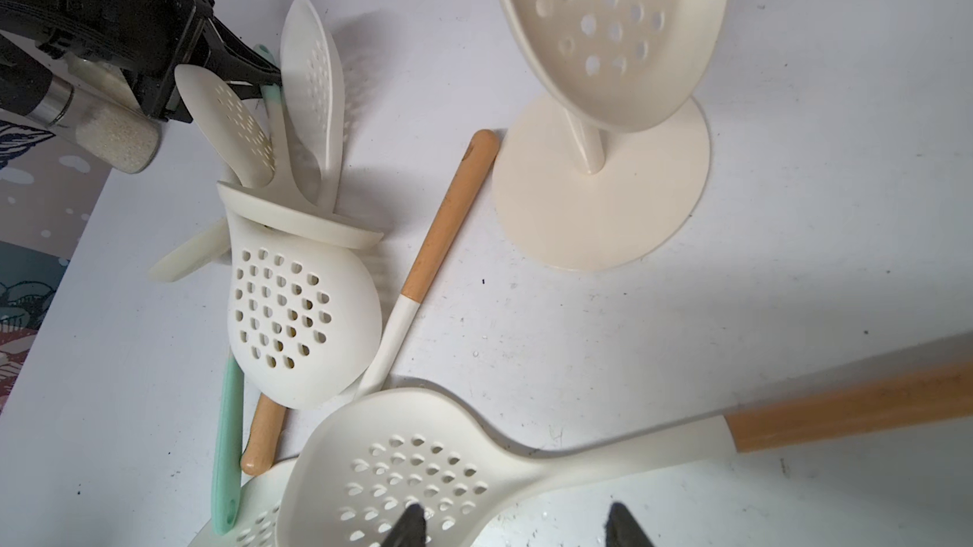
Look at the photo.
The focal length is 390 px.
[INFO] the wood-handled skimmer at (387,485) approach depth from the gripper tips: 94 mm
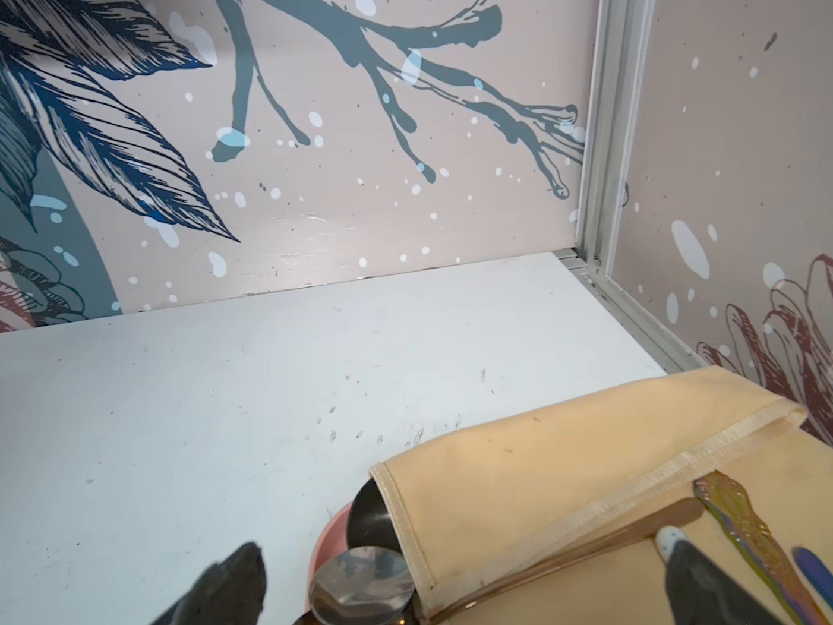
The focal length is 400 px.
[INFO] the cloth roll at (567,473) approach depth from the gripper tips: 103 mm
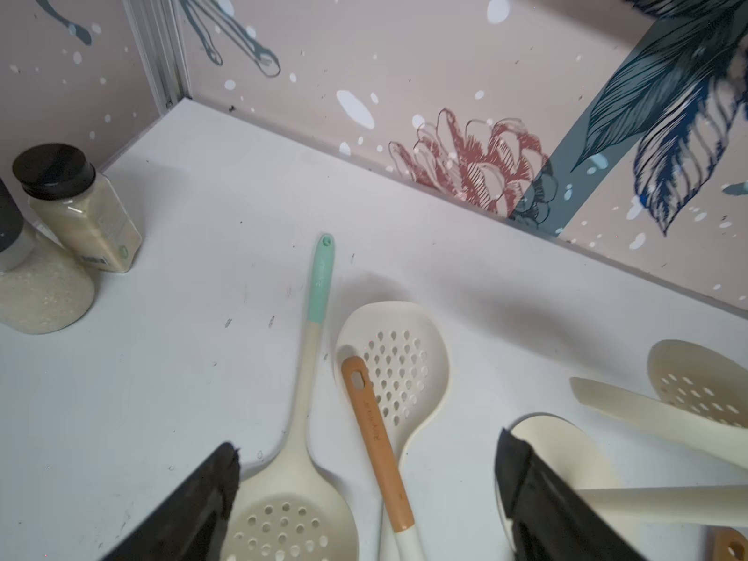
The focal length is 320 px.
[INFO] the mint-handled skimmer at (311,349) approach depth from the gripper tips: 182 mm
